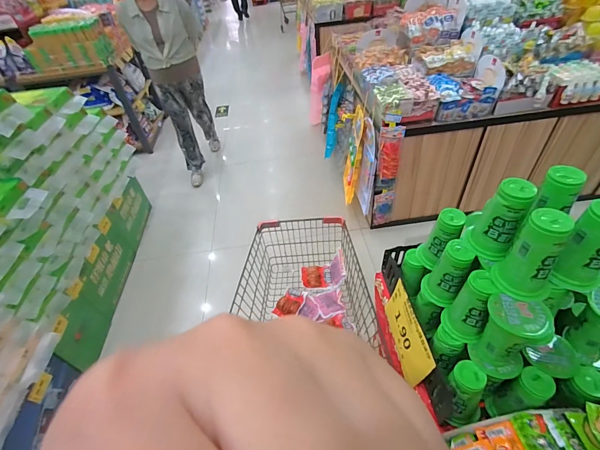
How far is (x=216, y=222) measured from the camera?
2.238m

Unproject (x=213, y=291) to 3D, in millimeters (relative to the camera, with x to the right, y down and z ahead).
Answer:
(-490, 374, 1790)

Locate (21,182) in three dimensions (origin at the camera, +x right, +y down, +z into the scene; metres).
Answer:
(-1.026, -0.157, 1.165)

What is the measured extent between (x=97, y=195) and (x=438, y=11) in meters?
2.108

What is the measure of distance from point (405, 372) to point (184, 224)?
1.842m

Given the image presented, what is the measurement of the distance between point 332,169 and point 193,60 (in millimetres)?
1201

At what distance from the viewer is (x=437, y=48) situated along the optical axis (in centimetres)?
168.8

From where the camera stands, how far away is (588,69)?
1.463 m

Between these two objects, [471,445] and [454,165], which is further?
[454,165]

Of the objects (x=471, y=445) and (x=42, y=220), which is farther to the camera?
(x=42, y=220)

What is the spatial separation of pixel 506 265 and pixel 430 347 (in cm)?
25.4

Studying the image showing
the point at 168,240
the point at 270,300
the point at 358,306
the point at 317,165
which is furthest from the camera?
the point at 317,165

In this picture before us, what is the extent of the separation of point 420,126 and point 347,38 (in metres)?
1.143

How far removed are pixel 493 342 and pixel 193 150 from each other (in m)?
2.401

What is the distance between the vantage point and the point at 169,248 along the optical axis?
2024mm

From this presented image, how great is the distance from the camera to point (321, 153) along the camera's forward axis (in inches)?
100.70

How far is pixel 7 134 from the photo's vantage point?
1.084 metres

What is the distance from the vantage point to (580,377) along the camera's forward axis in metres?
0.555

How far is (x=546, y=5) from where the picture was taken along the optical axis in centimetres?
168.8

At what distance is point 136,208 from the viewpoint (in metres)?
2.059

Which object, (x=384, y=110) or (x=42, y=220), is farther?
(x=384, y=110)

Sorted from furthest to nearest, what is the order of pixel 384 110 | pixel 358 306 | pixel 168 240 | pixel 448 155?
pixel 168 240 > pixel 448 155 > pixel 384 110 > pixel 358 306

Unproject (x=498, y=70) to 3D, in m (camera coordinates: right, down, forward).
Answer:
(0.901, -0.702, 1.439)
